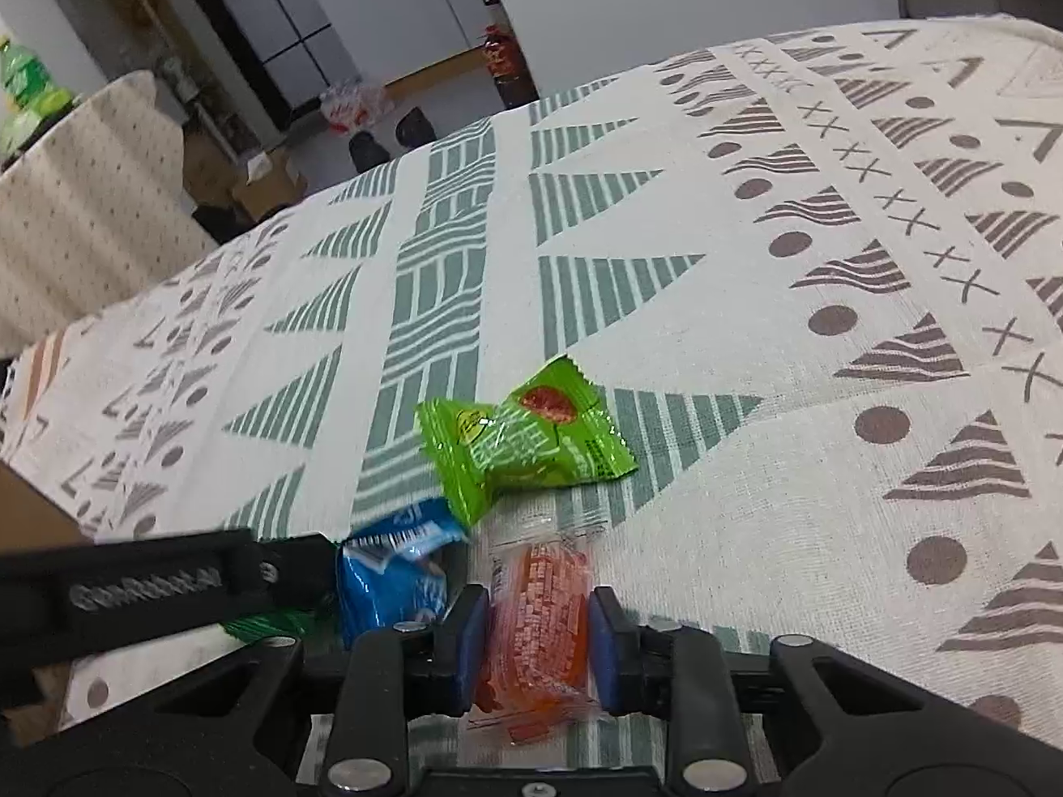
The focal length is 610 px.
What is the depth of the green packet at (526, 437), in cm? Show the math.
Physical size ≈ 5.8 cm
Edge pixels: (436, 466), (607, 412)
Apparent size = sqrt((607 - 436)^2 + (466 - 412)^2) = 179 px
Depth = focal length * physical size / apparent size = 610 * 5.8 / 179 = 19.8 cm
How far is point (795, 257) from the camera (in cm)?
21.5
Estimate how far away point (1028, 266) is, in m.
0.166
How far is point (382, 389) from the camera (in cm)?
26.6
